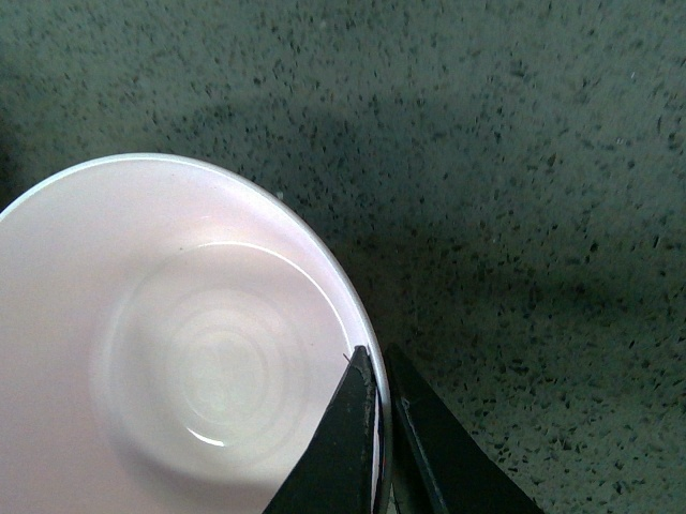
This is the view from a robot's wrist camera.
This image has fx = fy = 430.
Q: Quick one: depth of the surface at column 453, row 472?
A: around 63 mm
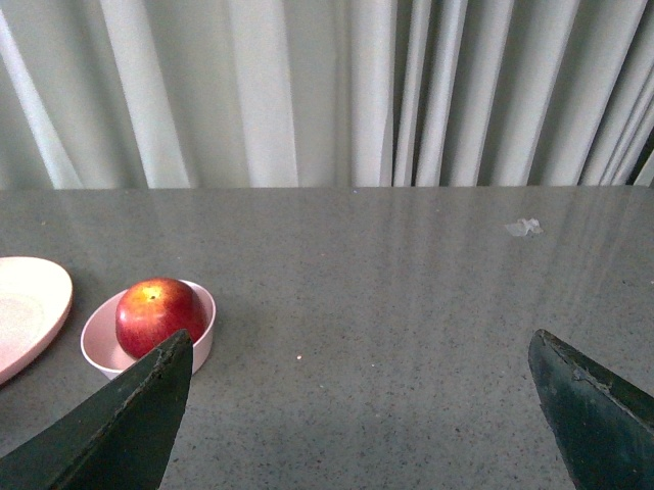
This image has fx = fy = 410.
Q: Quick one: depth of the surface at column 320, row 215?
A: around 625 mm
